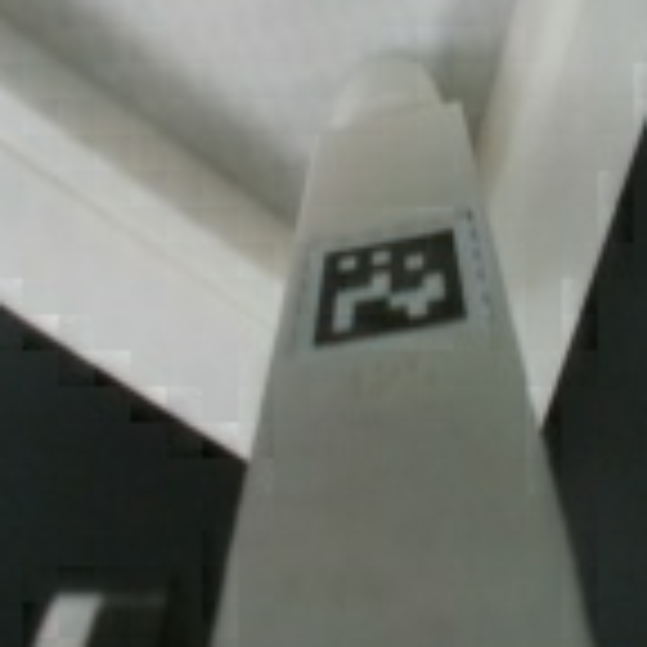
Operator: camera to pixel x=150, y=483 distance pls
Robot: 20.6 centimeters.
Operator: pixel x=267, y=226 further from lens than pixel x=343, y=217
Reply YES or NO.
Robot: YES.
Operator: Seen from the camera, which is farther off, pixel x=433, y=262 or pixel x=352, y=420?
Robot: Pixel x=433, y=262.
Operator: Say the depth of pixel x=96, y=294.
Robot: 16.4 centimeters.
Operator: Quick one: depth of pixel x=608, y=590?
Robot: 20.9 centimeters.
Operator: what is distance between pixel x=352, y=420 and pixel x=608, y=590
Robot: 16.4 centimeters.
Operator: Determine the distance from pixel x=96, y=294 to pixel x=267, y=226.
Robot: 4.0 centimeters.
